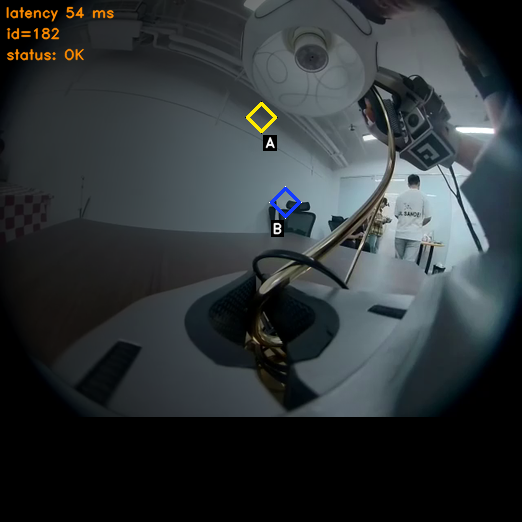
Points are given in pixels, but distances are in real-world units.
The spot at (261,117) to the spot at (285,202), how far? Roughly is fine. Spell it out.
one hundred sixty centimetres
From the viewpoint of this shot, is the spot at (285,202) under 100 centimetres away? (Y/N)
N
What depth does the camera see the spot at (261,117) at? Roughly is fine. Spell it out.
one hundred eighty-four centimetres
